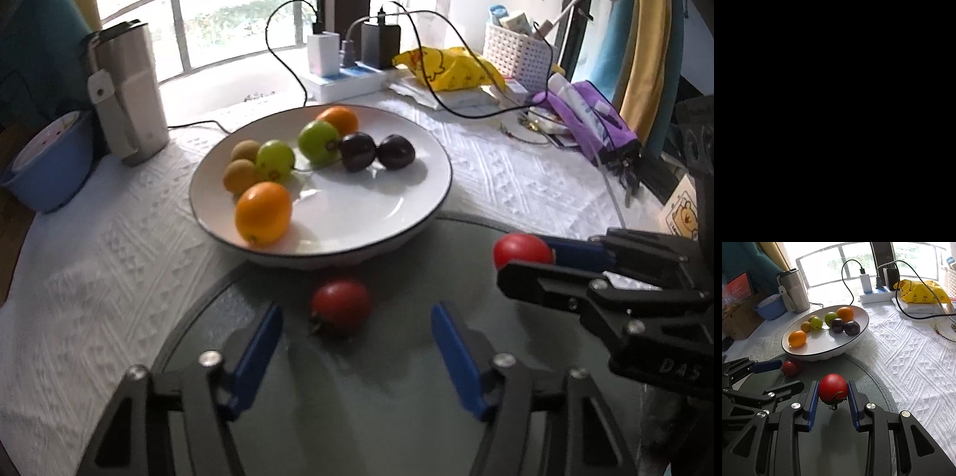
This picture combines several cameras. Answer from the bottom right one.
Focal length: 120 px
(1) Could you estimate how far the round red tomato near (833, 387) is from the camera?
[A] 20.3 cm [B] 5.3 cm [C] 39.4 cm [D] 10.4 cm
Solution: D
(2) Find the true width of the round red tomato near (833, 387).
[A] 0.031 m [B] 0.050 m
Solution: A
